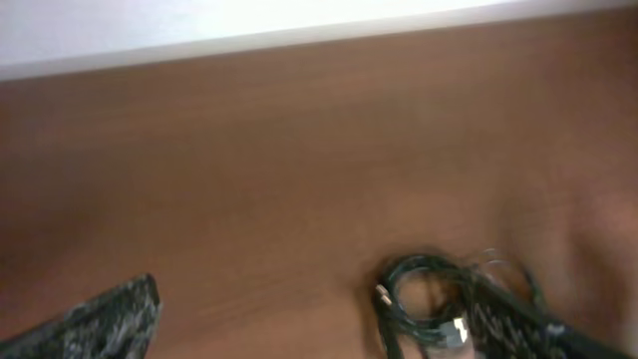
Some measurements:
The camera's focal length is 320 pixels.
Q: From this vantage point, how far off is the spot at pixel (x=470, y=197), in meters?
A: I'd estimate 0.432 m.
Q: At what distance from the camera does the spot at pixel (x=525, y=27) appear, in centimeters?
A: I'd estimate 63.3 cm.
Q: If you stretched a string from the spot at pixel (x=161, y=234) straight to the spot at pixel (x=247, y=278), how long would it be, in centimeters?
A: Looks like 11.2 cm.
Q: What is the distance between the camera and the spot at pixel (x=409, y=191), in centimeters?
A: It's about 42.7 cm away.
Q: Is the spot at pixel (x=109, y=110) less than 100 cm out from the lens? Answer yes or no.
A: yes
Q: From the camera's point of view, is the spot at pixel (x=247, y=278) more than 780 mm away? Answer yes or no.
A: no
